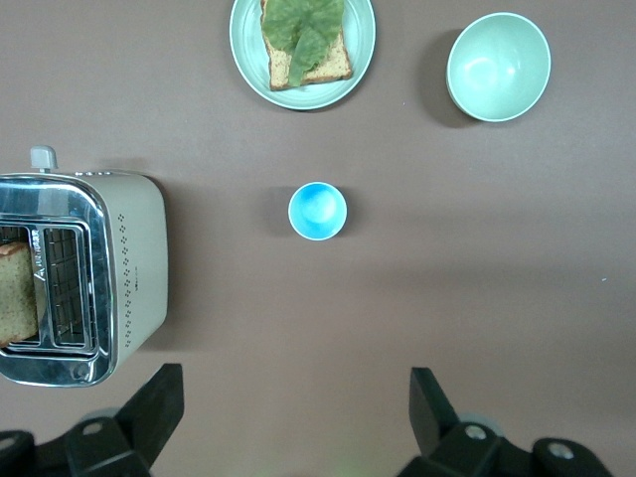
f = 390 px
The range from the camera to the toaster located at [84, 277] is 426 mm.
The distance between the camera and the surface at [51, 29] comes out to 540 mm.
In camera coordinates, the surface at [430, 401] has a depth of 123 mm.
The distance between the lens and the light-blue cup located at [318, 211] is 578 mm.
The distance between the camera and the surface at [218, 255] comes out to 603 mm.
The z-distance from the camera to the surface at [551, 359] is 636 mm.
